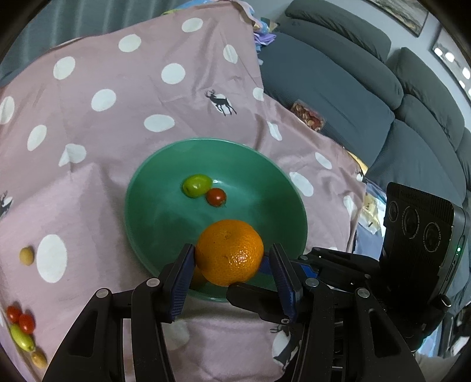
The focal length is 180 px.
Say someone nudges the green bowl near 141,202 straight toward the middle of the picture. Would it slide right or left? Right.
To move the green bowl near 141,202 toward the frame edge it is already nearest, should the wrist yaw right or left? Right.
